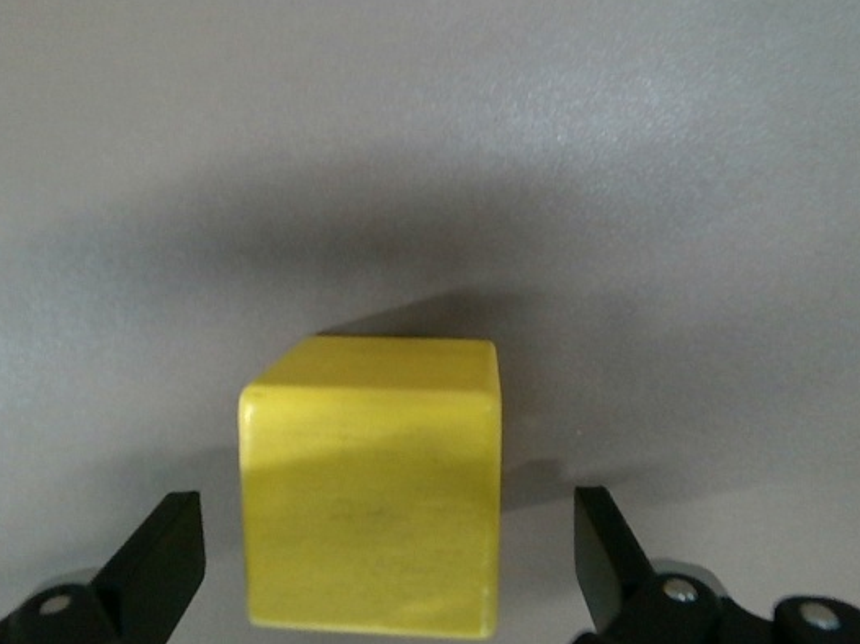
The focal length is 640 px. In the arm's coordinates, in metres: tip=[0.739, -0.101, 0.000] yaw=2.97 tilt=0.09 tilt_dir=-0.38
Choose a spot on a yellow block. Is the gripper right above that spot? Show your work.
Yellow block: at (370, 435)
Going straight down, the gripper lands at: (389, 500)
Offset right in the image ≈ 0.001 m
Offset up in the image ≈ 0.029 m
Image right, in the arm's axes = (cos(yaw), sin(yaw)) = (cos(2.97), sin(2.97)) = (-0.985, 0.171)
Image up, in the arm's axes = (-sin(yaw), cos(yaw)) = (-0.171, -0.985)
Move = offset right × image right + offset up × image up = 0.001 × (-0.985, 0.171) + 0.029 × (-0.171, -0.985) = (-0.006, -0.028) m
Goal = tip + move = (0.739, -0.101) + (-0.006, -0.028) = (0.733, -0.129) m
Distance to move = √((-0.006)² + (-0.028)²) = 0.029 m
Lined up (within 0.02 m)? 0.029 ≥ 0.02, so no
